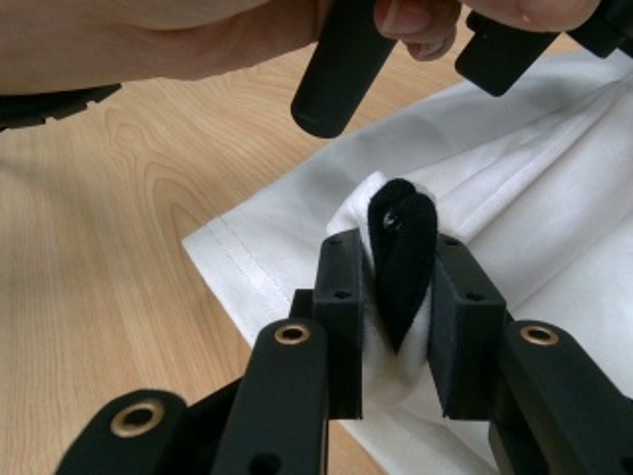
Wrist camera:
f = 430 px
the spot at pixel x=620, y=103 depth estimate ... 14.4 cm
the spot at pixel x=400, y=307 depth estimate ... 8.7 cm
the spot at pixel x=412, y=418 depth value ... 12.7 cm
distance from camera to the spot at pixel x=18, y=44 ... 10.9 cm
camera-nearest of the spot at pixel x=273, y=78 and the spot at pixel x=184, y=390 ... the spot at pixel x=184, y=390
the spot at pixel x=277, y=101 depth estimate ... 32.5 cm
